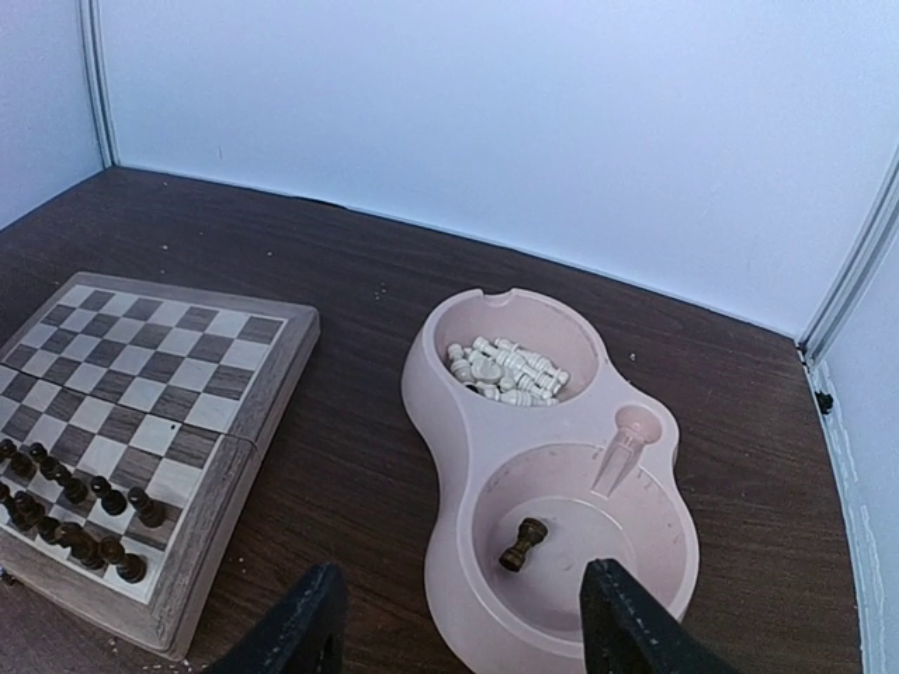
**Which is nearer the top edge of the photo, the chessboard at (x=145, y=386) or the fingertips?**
The chessboard at (x=145, y=386) is closer to the top edge than the fingertips.

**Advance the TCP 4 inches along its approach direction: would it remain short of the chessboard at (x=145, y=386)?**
yes

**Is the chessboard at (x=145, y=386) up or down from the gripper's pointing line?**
Move down.

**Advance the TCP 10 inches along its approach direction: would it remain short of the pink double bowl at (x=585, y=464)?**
no

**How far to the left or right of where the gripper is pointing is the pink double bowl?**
Best guess: 3 inches right.

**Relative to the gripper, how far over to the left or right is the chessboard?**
Something like 9 inches left.

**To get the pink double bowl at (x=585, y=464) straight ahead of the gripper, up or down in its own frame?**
Shift down.

